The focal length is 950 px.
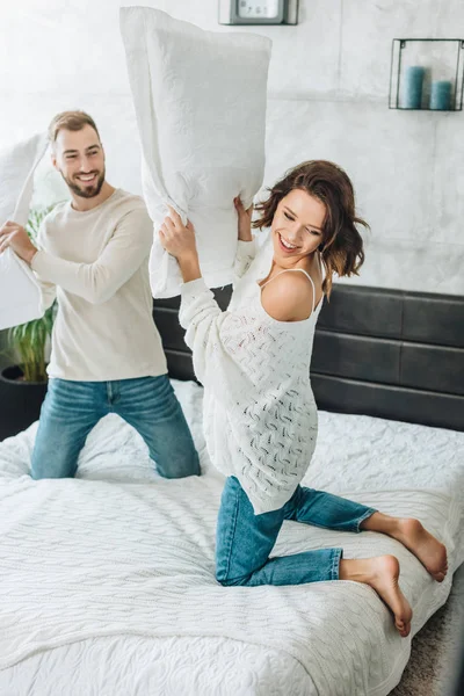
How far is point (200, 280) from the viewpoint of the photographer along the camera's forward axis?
6.88ft

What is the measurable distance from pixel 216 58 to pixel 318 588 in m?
1.19

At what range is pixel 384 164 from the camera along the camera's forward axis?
3215 millimetres

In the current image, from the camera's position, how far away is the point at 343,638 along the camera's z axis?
77.5 inches

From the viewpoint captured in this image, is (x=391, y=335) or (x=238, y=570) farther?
(x=391, y=335)

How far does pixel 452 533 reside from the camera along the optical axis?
2623 mm

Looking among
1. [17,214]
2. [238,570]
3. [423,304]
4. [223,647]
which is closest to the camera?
[223,647]

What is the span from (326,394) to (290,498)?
117 centimetres

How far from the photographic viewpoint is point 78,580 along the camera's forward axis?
7.02 ft

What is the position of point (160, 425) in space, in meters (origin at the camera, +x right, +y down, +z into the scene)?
(-0.21, 0.23, 2.83)

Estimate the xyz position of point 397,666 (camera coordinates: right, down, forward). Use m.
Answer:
(0.37, 0.72, 2.13)

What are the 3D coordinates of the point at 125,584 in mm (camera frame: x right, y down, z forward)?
(-239, 531, 2133)

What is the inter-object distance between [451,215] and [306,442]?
4.26 feet

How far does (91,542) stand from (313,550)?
1.83 feet

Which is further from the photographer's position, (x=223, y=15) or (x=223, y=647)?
(x=223, y=15)

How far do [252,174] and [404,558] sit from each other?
3.28 feet

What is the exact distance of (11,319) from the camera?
276 centimetres

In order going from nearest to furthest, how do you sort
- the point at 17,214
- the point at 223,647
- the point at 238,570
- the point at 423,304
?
the point at 223,647 → the point at 238,570 → the point at 17,214 → the point at 423,304

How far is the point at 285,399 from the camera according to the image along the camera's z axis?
2102 mm

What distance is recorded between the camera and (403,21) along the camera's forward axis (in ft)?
10.1

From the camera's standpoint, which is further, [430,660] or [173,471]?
[173,471]

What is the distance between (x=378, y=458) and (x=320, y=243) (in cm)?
107

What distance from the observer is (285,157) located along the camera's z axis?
3.39m
